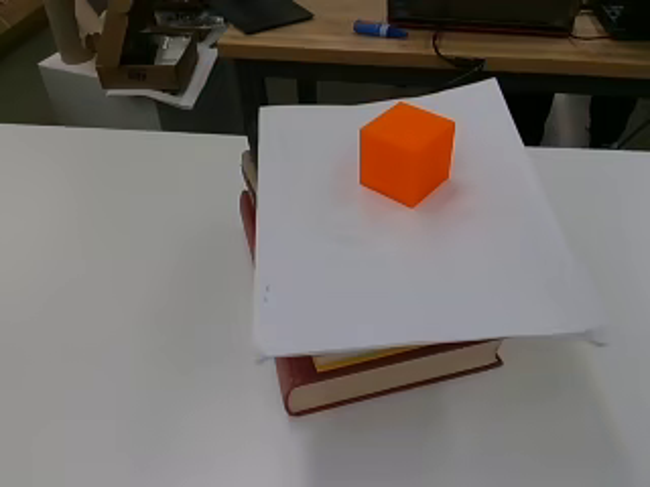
range to the surface at 610,463 = 44.0 cm
the bright orange cube-the surface at 92,153 closer to camera = the bright orange cube
viewer distance to the surface at 102,262 = 61.3 cm
